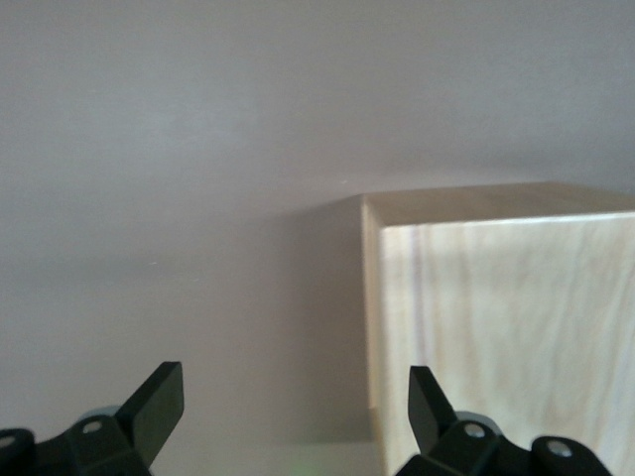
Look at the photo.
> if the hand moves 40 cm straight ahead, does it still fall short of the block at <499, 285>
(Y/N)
N
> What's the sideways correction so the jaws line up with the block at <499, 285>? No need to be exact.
right: 17 cm
